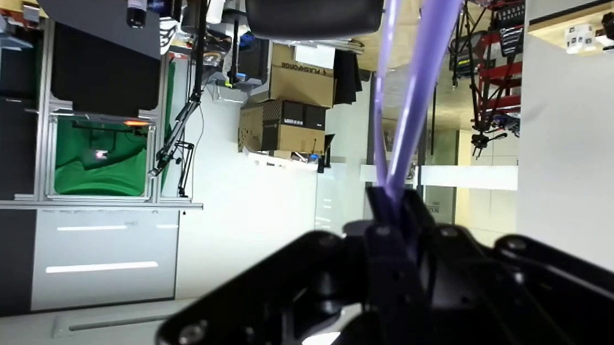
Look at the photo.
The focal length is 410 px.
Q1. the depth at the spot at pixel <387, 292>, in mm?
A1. 92 mm

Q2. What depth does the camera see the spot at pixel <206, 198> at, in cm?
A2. 408.1 cm

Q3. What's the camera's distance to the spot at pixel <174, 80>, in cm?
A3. 329.1 cm

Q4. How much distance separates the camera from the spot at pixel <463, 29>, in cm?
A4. 313.9 cm

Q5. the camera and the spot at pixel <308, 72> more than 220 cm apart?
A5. Yes

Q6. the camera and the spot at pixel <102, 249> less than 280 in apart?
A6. Yes

